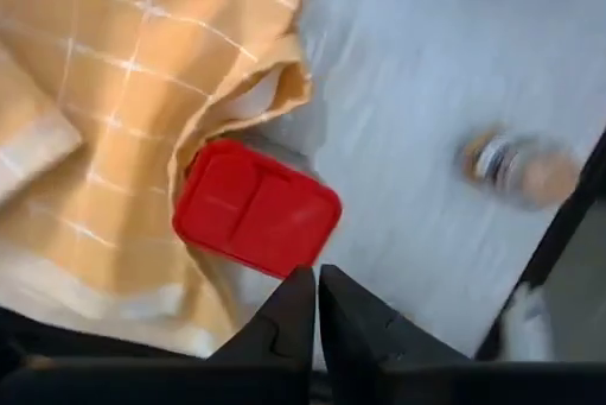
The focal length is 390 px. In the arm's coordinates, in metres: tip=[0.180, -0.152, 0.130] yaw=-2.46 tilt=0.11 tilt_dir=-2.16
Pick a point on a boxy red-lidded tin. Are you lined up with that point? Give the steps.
Boxy red-lidded tin: at (259, 213)
Where the gripper would land: (295, 225)
Error right in the picture ≈ -0.015 m
Error up in the picture ≈ 0.006 m
Picture right, in the arm's axes = (cos(yaw), sin(yaw)) = (cos(-2.46), sin(-2.46)) = (-0.777, -0.630)
Picture up, in the arm's axes = (-sin(yaw), cos(yaw)) = (0.630, -0.777)
Move = error right · picture right + error up · picture up = -0.015 · (-0.777, -0.630) + 0.006 · (0.630, -0.777) = (0.015, 0.005) m
Goal = tip + move = (0.180, -0.152) + (0.015, 0.005) = (0.195, -0.147) m
Distance to move = √(0.015² + 0.005²) = 0.016 m
Lined up (within 0.02 m)? 0.016 < 0.02, so yes
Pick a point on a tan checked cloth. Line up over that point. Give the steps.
Tan checked cloth: at (76, 257)
Where the gripper would land: (295, 225)
Error right in the picture ≈ -0.116 m
Error up in the picture ≈ -0.035 m
Picture right, in the arm's axes = (cos(yaw), sin(yaw)) = (cos(-2.46), sin(-2.46)) = (-0.777, -0.630)
Picture up, in the arm's axes = (-sin(yaw), cos(yaw)) = (0.630, -0.777)
Move = error right · picture right + error up · picture up = -0.116 · (-0.777, -0.630) + (-0.035) · (0.630, -0.777) = (0.068, 0.100) m
Goal = tip + move = (0.180, -0.152) + (0.068, 0.100) = (0.248, -0.052) m
Distance to move = √(0.068² + 0.100²) = 0.121 m
Lined up before the move (within 0.02 m)? 0.121 ≥ 0.02, so no
